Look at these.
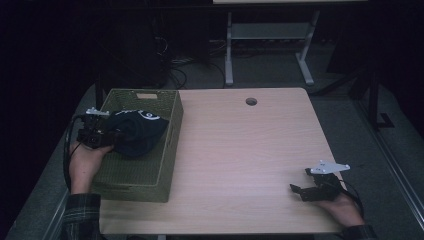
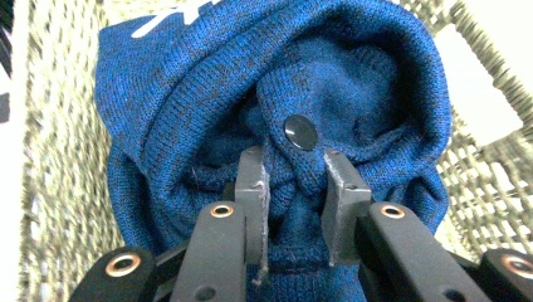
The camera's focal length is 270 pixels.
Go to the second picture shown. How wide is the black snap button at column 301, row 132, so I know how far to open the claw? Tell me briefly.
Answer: 0.012 metres
